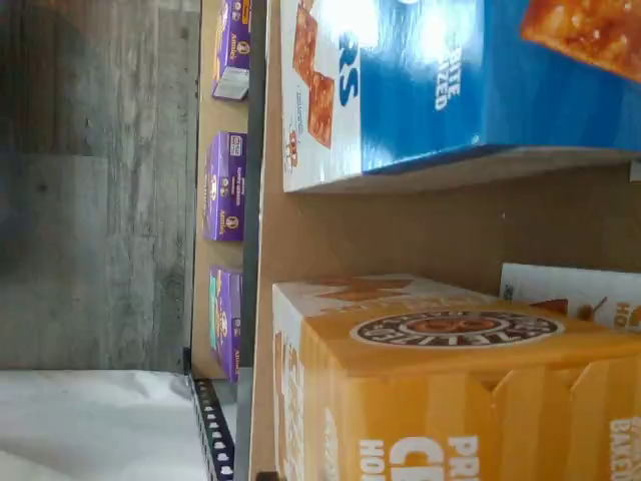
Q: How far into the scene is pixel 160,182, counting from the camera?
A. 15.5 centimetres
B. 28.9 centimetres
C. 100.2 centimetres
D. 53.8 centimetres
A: C
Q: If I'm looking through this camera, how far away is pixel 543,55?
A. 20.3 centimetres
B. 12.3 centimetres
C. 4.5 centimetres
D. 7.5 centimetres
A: B
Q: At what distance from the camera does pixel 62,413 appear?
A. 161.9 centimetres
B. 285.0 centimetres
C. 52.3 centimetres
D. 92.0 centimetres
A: D
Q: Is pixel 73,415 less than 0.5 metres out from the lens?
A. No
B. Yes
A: A
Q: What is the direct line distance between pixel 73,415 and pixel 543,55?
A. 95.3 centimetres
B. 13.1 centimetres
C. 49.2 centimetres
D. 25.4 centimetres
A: A
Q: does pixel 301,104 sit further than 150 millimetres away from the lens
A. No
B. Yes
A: B
